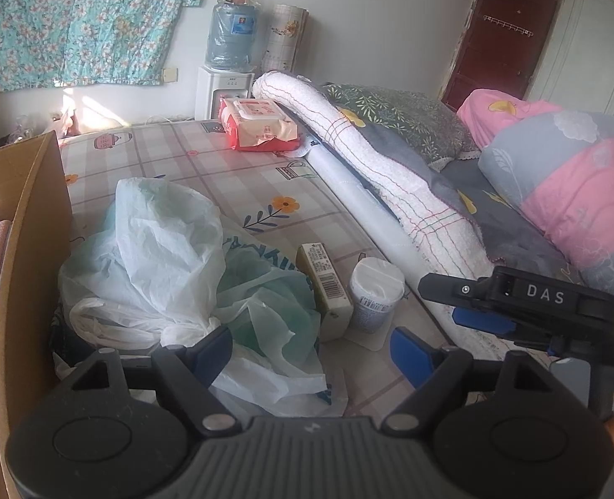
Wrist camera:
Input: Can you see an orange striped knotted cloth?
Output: nope
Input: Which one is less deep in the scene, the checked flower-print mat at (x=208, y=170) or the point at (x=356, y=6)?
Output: the checked flower-print mat at (x=208, y=170)
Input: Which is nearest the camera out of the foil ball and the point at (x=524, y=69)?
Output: There isn't a foil ball in this view.
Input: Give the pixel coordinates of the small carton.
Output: (x=325, y=291)
